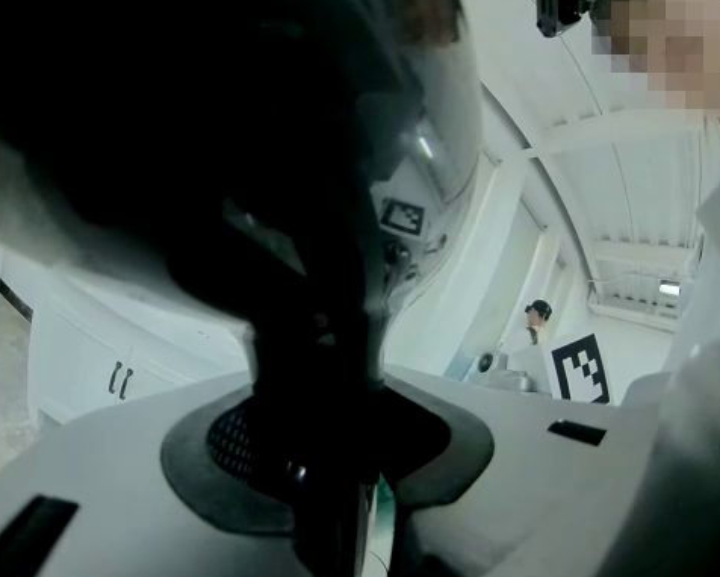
Depth to the surface at column 501, row 205, please.
(a) 274 cm
(b) 169 cm
b
The surface at column 145, row 383 and the surface at column 477, row 294: which of them is farther from the lens?
(a) the surface at column 477, row 294
(b) the surface at column 145, row 383
a
What's the camera's distance to the surface at column 502, row 179?
(a) 174 cm
(b) 115 cm
a
Next, the distance between the surface at column 501, row 205 and the surface at column 502, row 179.
(a) 61 cm
(b) 27 cm
(c) 41 cm
b
Could you tell me how far apart the surface at column 145, row 383 and the surface at column 434, row 320 really are?
(a) 163 cm
(b) 280 cm
(c) 95 cm
a
Give the depth of the surface at column 397, row 356 relative to the camera.
(a) 106 cm
(b) 161 cm
(c) 245 cm
(d) 371 cm
b
